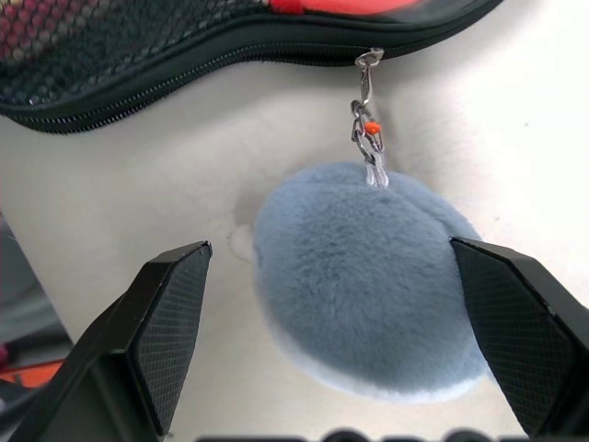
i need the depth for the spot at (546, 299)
I'd estimate 66 millimeters.
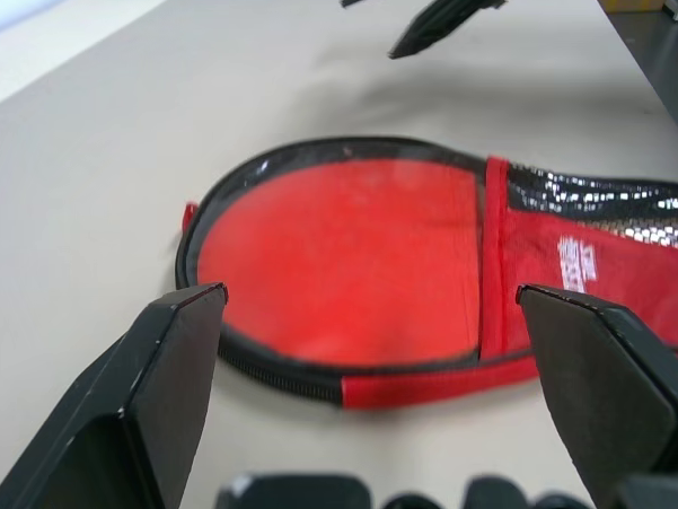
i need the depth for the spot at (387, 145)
I'd estimate 290 millimeters.
